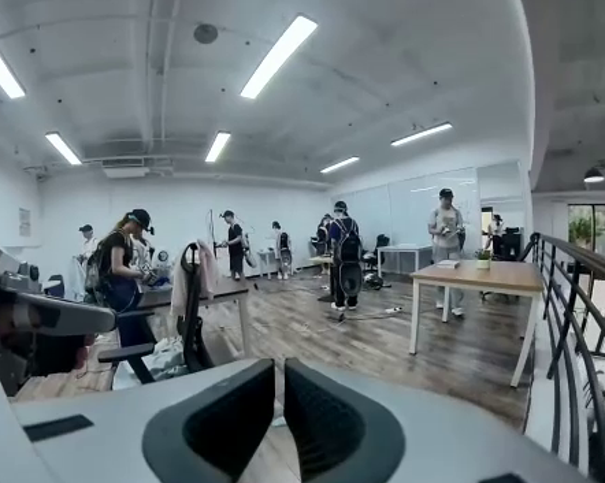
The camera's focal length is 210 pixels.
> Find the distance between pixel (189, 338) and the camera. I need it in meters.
about 0.839 meters
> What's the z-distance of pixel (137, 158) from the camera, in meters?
about 3.278 meters
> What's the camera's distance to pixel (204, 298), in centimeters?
about 134.2 centimeters
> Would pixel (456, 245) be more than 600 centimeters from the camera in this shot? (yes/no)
no
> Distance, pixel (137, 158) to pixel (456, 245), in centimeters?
about 571.2 centimeters
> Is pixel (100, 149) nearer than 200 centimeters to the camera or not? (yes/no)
no
